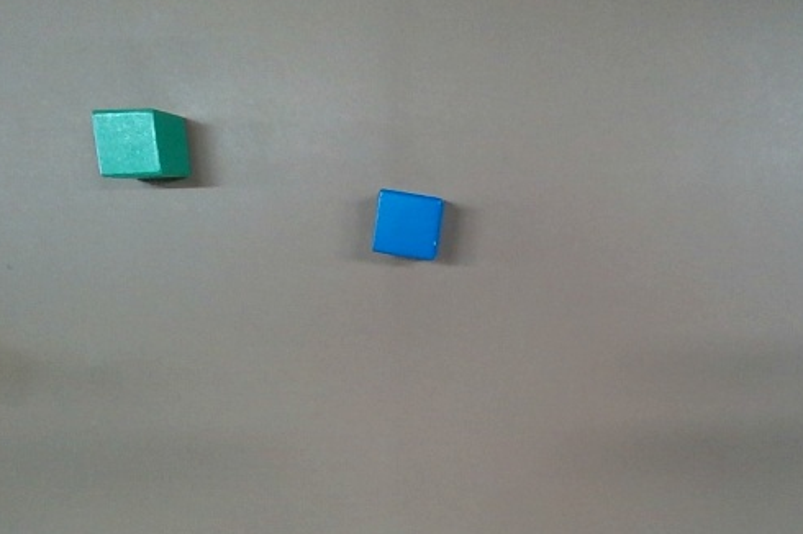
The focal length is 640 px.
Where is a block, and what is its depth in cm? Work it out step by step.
Position in the image: (143, 143)
Edge pixels: (140, 108), (140, 177)
Apparent size = 177 − 108 = 69 px
True size ≈ 5.2 cm
Distance from the camera = focal length × true size / apparent size = 640 × 5.2 / 69 = 48.2 cm
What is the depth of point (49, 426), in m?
0.58
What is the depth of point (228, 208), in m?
0.54
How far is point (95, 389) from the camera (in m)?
0.58
